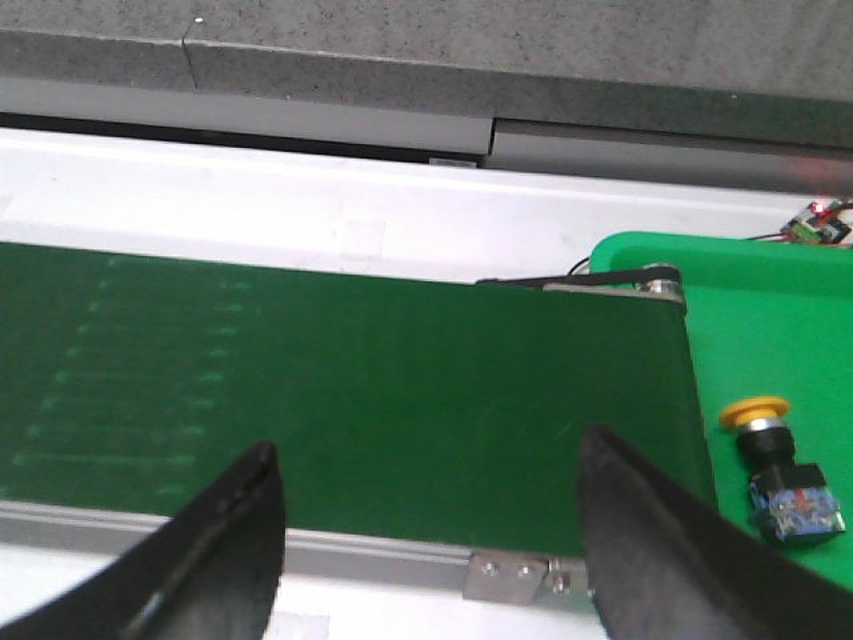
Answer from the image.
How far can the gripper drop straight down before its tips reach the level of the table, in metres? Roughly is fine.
0.24 m
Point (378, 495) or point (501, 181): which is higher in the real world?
point (378, 495)
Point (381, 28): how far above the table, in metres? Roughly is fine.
0.09 m
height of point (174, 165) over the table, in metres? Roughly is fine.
0.00 m
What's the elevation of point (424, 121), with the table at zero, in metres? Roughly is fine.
0.03 m
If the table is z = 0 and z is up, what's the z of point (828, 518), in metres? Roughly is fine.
0.03 m
